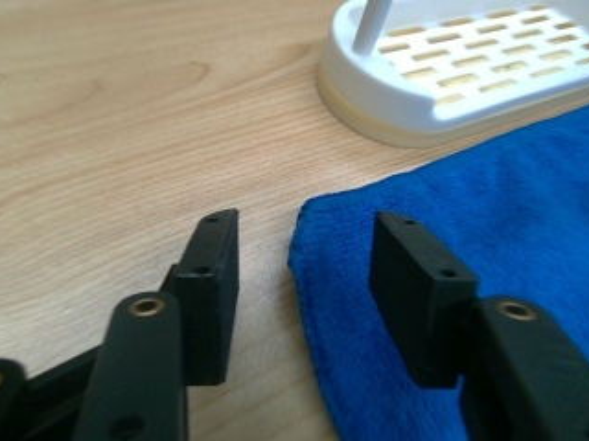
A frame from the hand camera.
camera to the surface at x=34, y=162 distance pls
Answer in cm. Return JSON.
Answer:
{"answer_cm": 12.3}
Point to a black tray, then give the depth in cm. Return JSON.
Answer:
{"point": null, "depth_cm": null}
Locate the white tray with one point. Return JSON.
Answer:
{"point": [485, 63]}
